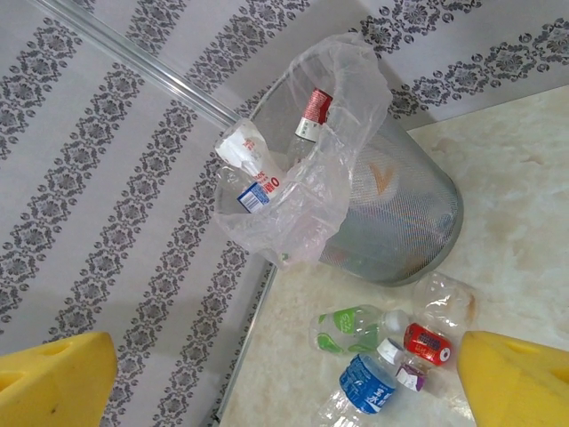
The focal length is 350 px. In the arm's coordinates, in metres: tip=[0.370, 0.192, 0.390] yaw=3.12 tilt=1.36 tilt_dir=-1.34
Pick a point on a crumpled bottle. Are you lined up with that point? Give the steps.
Crumpled bottle: at (446, 302)
Spot straight below the gripper: right of the picture
Offset right in the picture ~ -0.101 m
Offset up in the picture ~ 0.209 m
Picture right, in the arm's axes = (cos(yaw), sin(yaw)) = (cos(3.12), sin(3.12)) = (-1.000, 0.022)
Picture up, in the arm's axes = (-sin(yaw), cos(yaw)) = (-0.022, -1.000)
Move = offset right * picture right + offset up * picture up = -0.101 * (-1.000, 0.022) + 0.209 * (-0.022, -1.000) = (0.096, -0.211) m
Goal = tip + move = (0.370, 0.192) + (0.096, -0.211) = (0.466, -0.019) m
Distance to move = sqrt(0.096**2 + (-0.211)**2) = 0.232 m
Lined up (within 0.02 m)? 0.232 >= 0.02, so no
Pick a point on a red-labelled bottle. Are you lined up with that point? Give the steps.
Red-labelled bottle: at (427, 342)
Spot straight below the gripper: right of the picture
Offset right in the picture ~ -0.121 m
Offset up in the picture ~ 0.145 m
Picture right, in the arm's axes = (cos(yaw), sin(yaw)) = (cos(3.12), sin(3.12)) = (-1.000, 0.022)
Picture up, in the arm's axes = (-sin(yaw), cos(yaw)) = (-0.022, -1.000)
Move = offset right * picture right + offset up * picture up = -0.121 * (-1.000, 0.022) + 0.145 * (-0.022, -1.000) = (0.118, -0.148) m
Goal = tip + move = (0.370, 0.192) + (0.118, -0.148) = (0.488, 0.044) m
Distance to move = sqrt(0.118**2 + (-0.148)**2) = 0.189 m
Lined up (within 0.02 m)? 0.189 >= 0.02, so no
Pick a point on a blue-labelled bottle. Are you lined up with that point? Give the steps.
Blue-labelled bottle: at (364, 387)
Spot straight below the gripper: right of the picture
Offset right in the picture ~ -0.218 m
Offset up in the picture ~ 0.120 m
Picture right, in the arm's axes = (cos(yaw), sin(yaw)) = (cos(3.12), sin(3.12)) = (-1.000, 0.022)
Picture up, in the arm's axes = (-sin(yaw), cos(yaw)) = (-0.022, -1.000)
Move = offset right * picture right + offset up * picture up = -0.218 * (-1.000, 0.022) + 0.120 * (-0.022, -1.000) = (0.215, -0.125) m
Goal = tip + move = (0.370, 0.192) + (0.215, -0.125) = (0.585, 0.067) m
Distance to move = sqrt(0.215**2 + (-0.125)**2) = 0.249 m
Lined up (within 0.02 m)? 0.249 >= 0.02, so no
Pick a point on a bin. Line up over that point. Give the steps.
Bin: at (408, 213)
Spot straight below the gripper: right of the picture
Offset right in the picture ~ -0.063 m
Offset up in the picture ~ 0.275 m
Picture right, in the arm's axes = (cos(yaw), sin(yaw)) = (cos(3.12), sin(3.12)) = (-1.000, 0.022)
Picture up, in the arm's axes = (-sin(yaw), cos(yaw)) = (-0.022, -1.000)
Move = offset right * picture right + offset up * picture up = -0.063 * (-1.000, 0.022) + 0.275 * (-0.022, -1.000) = (0.057, -0.276) m
Goal = tip + move = (0.370, 0.192) + (0.057, -0.276) = (0.427, -0.084) m
Distance to move = sqrt(0.057**2 + (-0.276)**2) = 0.282 m
Lined up before moving (within 0.02 m)? 0.282 >= 0.02, so no
